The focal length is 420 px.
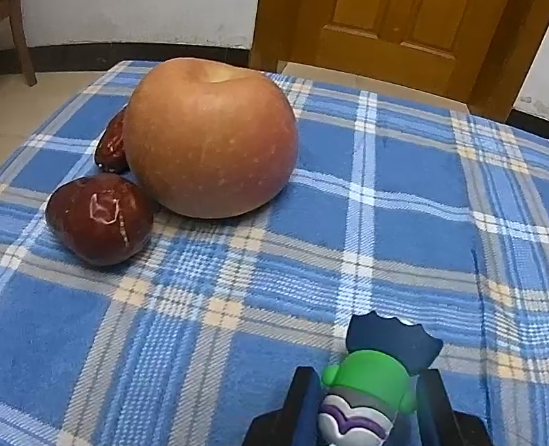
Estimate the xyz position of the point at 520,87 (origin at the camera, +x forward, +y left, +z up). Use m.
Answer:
(1.296, -0.867, 0.533)

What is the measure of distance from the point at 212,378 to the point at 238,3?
4.763ft

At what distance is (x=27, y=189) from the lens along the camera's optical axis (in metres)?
0.198

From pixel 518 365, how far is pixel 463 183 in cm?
11.5

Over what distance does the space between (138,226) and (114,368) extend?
53 mm

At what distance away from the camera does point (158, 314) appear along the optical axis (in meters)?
0.150

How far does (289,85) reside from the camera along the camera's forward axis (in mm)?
289

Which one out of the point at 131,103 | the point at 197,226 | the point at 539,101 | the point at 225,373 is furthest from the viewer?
the point at 539,101

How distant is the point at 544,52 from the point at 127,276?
1.554 metres

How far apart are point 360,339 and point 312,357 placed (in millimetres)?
27

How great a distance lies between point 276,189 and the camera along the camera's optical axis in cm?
18.2

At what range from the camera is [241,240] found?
177mm

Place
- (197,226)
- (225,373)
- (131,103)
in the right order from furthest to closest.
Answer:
(197,226), (131,103), (225,373)

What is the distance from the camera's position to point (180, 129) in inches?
5.95

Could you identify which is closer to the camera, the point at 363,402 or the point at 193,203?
the point at 363,402

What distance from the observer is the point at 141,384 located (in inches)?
5.11

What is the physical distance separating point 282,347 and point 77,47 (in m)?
1.795

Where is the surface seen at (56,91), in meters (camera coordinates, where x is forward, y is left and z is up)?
(1.473, 0.901, 0.538)

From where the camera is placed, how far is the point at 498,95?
1.353 m

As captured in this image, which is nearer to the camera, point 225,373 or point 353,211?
point 225,373

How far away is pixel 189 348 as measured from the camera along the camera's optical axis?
14.1 cm

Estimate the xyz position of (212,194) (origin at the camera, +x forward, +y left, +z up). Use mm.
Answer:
(164, 25, 11)
